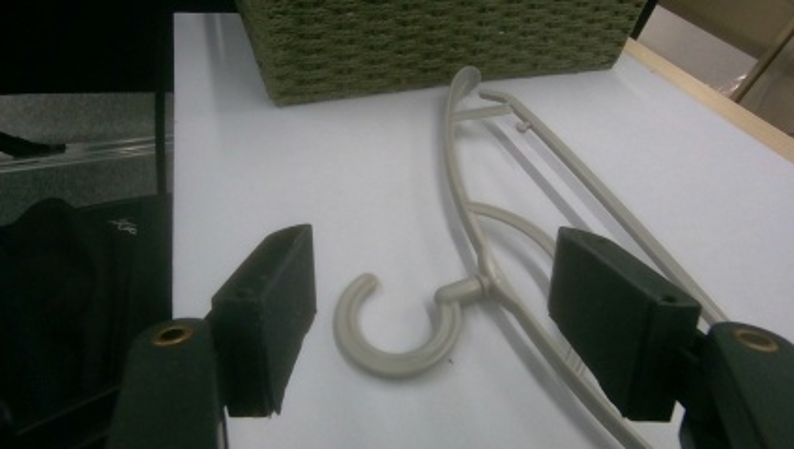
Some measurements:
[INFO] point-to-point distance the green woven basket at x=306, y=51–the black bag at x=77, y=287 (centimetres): 22.9
